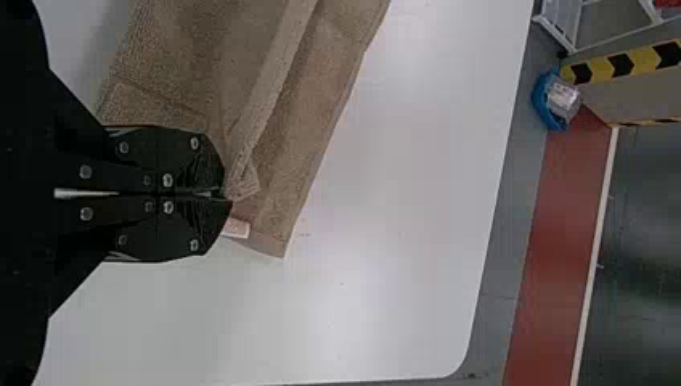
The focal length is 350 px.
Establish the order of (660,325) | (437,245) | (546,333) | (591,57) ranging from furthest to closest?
(660,325) → (546,333) → (591,57) → (437,245)

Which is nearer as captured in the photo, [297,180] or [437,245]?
[297,180]

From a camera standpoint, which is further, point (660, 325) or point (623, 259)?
point (660, 325)

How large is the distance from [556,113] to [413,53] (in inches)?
75.93

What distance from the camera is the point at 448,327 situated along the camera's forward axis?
42.9cm

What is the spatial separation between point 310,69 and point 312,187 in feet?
0.335

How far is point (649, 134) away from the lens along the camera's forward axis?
3.025 m

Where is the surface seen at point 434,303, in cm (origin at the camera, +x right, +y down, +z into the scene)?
(10.5, 13.3, 41.3)

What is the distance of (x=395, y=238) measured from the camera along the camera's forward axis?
0.377 m

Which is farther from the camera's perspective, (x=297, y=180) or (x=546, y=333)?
(x=546, y=333)

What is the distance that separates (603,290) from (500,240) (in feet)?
4.769

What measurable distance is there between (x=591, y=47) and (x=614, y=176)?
1187 mm

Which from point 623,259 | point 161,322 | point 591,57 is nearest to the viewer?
point 161,322

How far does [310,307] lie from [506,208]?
70.35 inches

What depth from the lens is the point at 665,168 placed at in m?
3.299

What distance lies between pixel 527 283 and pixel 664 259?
245.5 cm

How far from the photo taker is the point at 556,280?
221.3 centimetres

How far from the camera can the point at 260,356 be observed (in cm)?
30.0

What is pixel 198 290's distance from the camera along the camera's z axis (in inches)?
10.65

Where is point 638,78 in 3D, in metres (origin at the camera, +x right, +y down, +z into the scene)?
(1.593, -0.618, 1.882)

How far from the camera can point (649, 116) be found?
224.2cm

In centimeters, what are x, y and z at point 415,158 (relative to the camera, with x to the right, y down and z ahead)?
(7.7, -3.7, 38.7)

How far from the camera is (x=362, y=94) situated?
0.346 metres
